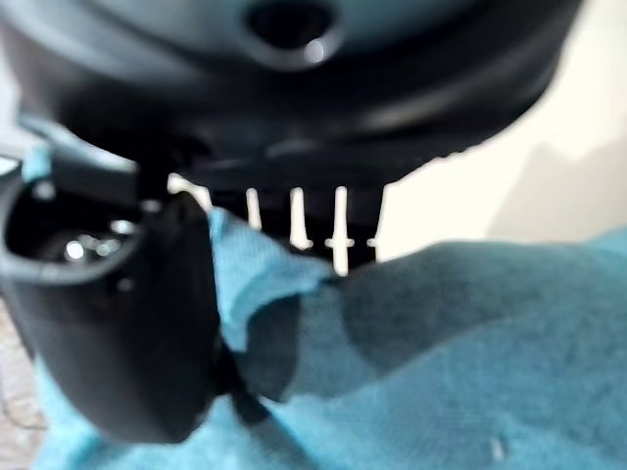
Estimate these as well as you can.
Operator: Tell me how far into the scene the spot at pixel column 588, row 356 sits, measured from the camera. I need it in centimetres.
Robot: 8.0 cm.
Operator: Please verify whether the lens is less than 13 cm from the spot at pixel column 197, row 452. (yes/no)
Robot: Yes.
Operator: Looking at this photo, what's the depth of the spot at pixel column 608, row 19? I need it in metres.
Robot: 0.262 m.
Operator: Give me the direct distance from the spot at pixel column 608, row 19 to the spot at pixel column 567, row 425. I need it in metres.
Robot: 0.380 m.
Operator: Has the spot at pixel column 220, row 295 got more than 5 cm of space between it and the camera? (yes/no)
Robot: Yes.
